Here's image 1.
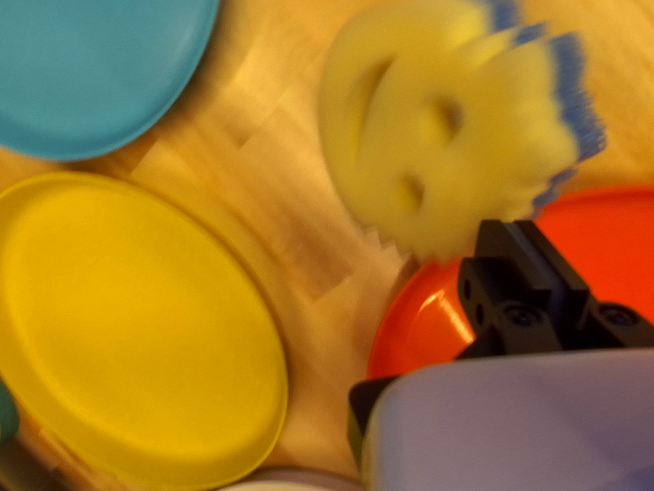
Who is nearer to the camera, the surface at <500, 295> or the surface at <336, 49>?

the surface at <500, 295>

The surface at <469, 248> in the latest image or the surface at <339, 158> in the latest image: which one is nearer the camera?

the surface at <469, 248> in the latest image

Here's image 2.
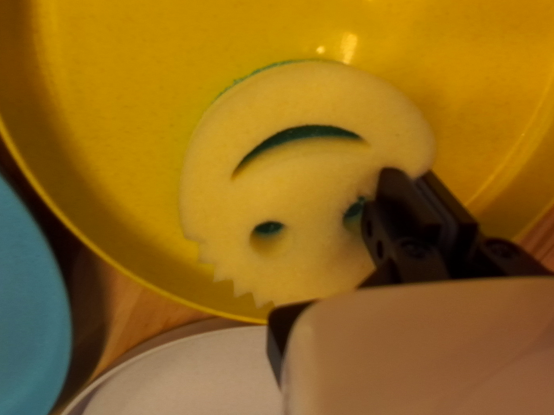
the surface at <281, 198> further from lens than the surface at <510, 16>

no

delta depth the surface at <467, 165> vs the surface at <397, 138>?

2.3 in

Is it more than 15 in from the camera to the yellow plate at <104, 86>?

no

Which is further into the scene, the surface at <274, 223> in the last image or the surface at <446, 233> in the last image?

the surface at <274, 223> in the last image

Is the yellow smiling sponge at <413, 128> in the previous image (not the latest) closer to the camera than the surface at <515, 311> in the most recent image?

no

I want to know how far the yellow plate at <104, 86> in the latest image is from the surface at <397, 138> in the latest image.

4.5 in

